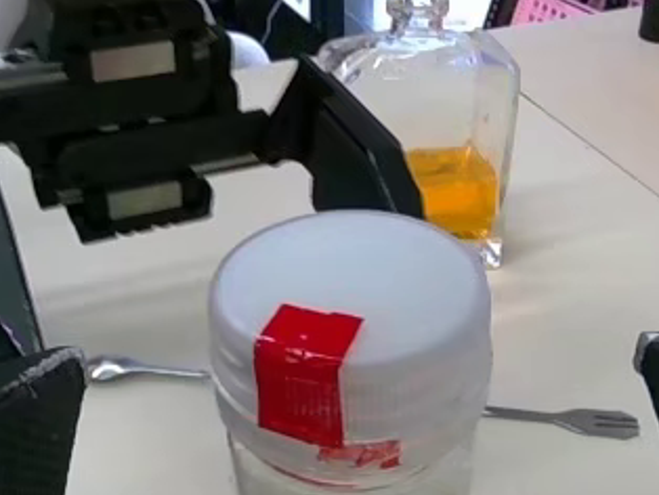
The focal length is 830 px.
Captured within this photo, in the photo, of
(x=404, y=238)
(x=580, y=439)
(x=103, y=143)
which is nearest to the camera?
(x=404, y=238)

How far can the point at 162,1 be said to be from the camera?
0.191m

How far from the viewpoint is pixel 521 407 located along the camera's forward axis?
362 millimetres

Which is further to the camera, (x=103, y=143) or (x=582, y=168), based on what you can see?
(x=582, y=168)

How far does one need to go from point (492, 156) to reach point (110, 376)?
213 millimetres

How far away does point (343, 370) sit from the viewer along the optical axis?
85 mm

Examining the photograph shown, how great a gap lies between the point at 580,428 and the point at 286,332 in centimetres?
29.1

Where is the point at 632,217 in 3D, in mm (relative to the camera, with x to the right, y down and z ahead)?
(178, -17, 494)

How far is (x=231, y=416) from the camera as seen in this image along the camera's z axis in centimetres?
9.7

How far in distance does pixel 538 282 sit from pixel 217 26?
0.290 m

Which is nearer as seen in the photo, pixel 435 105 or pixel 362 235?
pixel 362 235

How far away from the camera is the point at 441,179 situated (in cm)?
41.8

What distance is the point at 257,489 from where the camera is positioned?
4.17 inches

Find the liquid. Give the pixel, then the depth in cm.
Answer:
[454,189], 42.2 cm

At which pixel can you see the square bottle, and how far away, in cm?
[427,131], 40.5 cm

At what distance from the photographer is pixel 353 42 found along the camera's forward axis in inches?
16.06

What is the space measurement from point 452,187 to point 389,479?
0.335 meters

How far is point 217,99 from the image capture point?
0.202 m

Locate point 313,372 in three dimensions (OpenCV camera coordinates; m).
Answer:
(-0.002, 0.013, 0.086)
